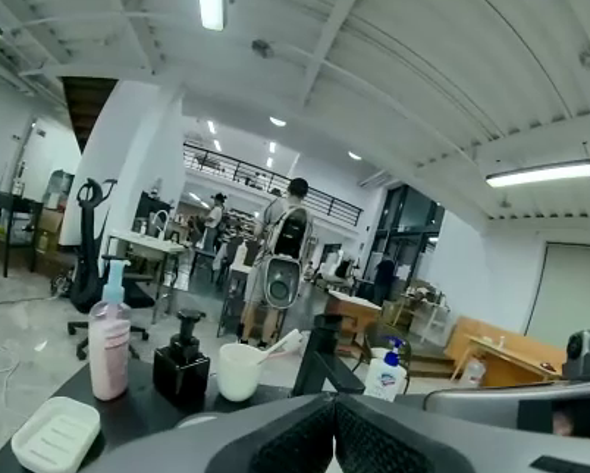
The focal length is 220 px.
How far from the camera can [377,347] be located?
1.766 meters

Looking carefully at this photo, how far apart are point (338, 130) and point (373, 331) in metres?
2.435

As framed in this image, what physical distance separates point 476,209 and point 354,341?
10.397 feet

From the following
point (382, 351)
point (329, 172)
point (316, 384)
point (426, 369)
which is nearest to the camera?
point (316, 384)

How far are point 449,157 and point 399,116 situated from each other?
0.868 m

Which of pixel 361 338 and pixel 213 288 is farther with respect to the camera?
pixel 213 288

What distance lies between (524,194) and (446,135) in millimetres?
1530

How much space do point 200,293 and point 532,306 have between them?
4790 millimetres

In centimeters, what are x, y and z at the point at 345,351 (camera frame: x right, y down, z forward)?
(61.8, 144.6, 248.6)

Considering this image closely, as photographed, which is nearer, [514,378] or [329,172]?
[514,378]

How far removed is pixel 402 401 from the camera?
405 millimetres

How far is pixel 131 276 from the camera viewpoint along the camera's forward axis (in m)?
1.352

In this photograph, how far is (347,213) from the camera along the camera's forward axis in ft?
18.590

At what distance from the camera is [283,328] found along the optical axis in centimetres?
245.5

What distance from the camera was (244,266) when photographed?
8.070 ft

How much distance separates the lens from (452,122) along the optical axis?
6.401 feet

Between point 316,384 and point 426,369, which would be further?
point 426,369

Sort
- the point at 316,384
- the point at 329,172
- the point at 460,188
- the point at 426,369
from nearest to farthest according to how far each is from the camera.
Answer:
the point at 316,384 → the point at 426,369 → the point at 460,188 → the point at 329,172

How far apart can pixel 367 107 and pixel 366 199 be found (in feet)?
11.754

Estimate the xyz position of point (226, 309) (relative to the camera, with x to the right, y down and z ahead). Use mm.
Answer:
(-777, 781, 2364)

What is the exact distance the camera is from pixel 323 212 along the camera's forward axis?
18.350 feet

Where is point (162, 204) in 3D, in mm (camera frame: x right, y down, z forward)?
(-2063, -548, 3356)

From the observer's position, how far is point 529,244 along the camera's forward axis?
2434 mm
